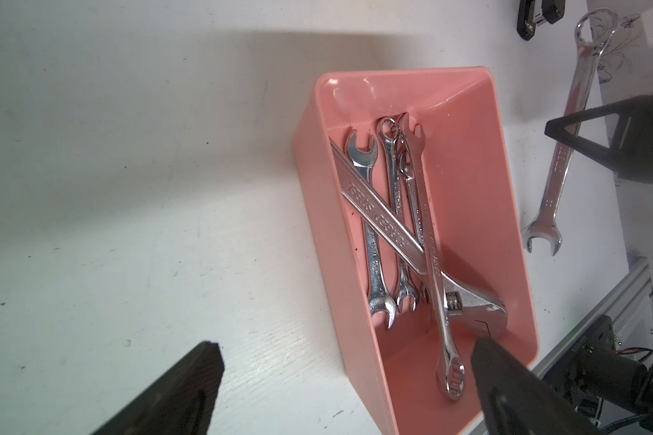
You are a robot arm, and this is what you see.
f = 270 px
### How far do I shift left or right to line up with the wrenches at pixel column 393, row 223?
The lateral move that lines the hand up with the wrenches at pixel column 393, row 223 is 0.039 m right.

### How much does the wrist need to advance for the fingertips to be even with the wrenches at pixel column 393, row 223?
To be level with the wrenches at pixel column 393, row 223, the gripper must still advance 0.139 m.

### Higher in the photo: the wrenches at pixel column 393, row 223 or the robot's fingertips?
In the photo, the wrenches at pixel column 393, row 223 appears higher than the robot's fingertips.

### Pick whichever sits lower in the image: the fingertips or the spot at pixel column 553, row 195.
The fingertips are lower in the image.

